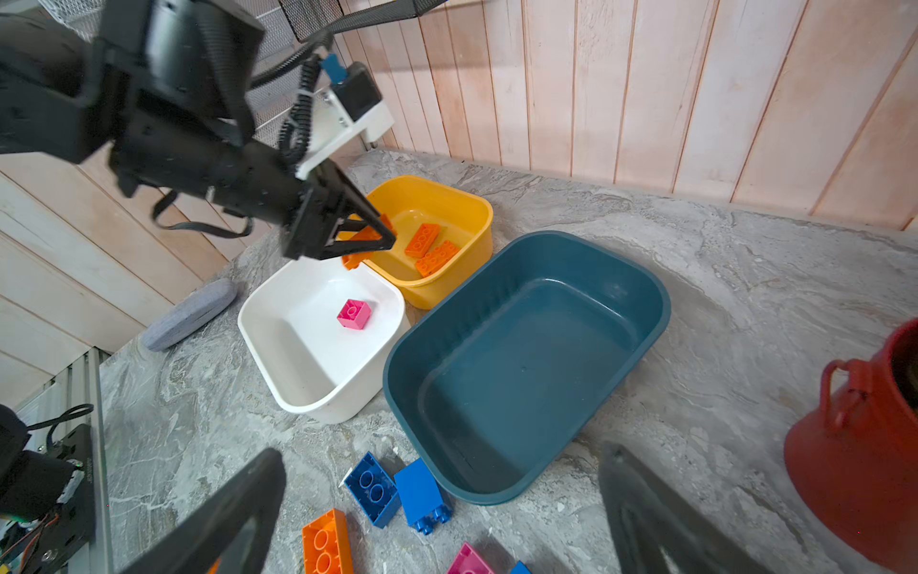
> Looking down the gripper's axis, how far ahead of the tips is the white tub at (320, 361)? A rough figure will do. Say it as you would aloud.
Twenty-seven centimetres
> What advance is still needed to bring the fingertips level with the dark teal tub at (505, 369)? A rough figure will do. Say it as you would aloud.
Twenty centimetres
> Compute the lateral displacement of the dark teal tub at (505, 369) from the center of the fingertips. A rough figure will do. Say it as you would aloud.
Right seven centimetres
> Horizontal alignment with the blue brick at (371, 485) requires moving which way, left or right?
Left
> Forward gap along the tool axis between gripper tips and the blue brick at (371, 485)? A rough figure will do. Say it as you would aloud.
Twelve centimetres
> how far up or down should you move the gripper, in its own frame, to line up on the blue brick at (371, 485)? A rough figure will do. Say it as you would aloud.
Down nineteen centimetres
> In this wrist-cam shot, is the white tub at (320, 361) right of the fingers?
Nope
